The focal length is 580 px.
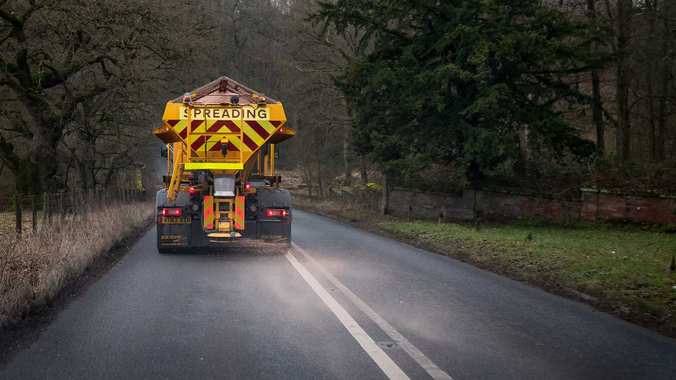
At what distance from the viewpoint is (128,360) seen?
492cm

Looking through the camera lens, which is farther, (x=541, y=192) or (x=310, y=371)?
(x=541, y=192)

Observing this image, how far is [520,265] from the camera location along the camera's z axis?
10.1 metres

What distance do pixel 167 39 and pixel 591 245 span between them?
1245 cm

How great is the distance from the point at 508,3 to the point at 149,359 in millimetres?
15884

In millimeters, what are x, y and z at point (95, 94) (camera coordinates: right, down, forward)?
(-7493, -2961, 17812)

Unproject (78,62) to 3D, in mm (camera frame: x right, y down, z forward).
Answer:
(-7337, -3599, 16297)

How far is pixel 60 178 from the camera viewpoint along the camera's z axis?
91.4ft

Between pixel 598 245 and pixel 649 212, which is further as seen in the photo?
pixel 649 212

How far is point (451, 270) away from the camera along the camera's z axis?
10000 millimetres

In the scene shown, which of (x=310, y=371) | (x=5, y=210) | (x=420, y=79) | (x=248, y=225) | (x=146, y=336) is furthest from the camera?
(x=420, y=79)

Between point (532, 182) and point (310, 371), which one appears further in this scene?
point (532, 182)

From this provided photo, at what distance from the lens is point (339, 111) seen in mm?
34688

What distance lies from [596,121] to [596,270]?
11.5 metres

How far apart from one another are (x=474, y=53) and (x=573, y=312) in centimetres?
1110

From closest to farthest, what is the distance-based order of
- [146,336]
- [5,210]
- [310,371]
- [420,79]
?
[310,371] < [146,336] < [5,210] < [420,79]

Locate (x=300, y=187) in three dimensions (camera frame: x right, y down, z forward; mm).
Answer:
(-2733, -190, 41750)

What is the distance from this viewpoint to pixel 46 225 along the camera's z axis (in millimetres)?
10844

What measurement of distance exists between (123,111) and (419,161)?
10295 millimetres

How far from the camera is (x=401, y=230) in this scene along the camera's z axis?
1691 cm

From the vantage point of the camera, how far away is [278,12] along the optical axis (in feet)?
125

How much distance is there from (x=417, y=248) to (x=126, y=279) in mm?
7065

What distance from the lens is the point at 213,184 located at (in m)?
11.5
